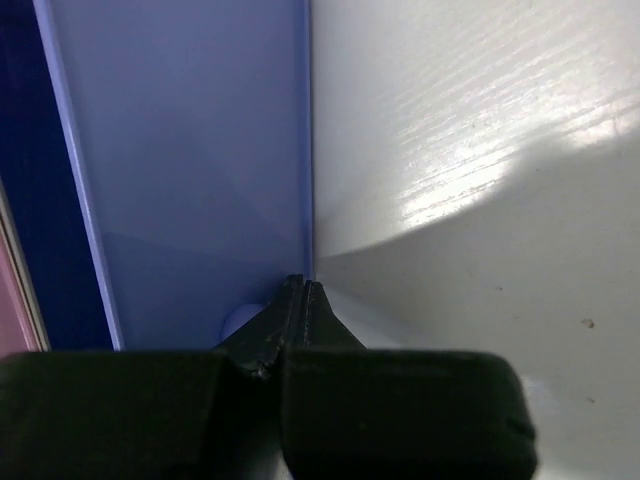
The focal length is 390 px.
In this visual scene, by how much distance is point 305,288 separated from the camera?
12.9 centimetres

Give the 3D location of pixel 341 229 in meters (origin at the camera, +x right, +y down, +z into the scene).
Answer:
(0.008, -0.005, 0.148)

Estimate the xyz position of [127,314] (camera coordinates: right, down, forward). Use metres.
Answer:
(-0.055, 0.020, 0.112)

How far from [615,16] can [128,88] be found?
0.368 ft

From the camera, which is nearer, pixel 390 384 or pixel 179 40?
pixel 390 384

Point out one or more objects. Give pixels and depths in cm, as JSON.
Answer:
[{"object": "white table", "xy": [481, 121], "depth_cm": 10.6}, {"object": "blue drawer", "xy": [199, 149], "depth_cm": 11.4}]

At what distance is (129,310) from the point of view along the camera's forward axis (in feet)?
0.367

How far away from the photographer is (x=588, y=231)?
0.318ft

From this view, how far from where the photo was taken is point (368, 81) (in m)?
0.124

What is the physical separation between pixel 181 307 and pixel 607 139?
0.123 m

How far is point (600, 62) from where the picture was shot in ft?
0.284

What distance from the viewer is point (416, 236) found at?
0.129 m

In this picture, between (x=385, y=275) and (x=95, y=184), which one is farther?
(x=385, y=275)

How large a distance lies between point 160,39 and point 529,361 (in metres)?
0.136

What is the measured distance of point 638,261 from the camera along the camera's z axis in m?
0.092

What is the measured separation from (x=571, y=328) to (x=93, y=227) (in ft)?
0.423

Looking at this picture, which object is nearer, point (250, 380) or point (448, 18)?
point (250, 380)

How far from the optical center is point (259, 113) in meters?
0.125
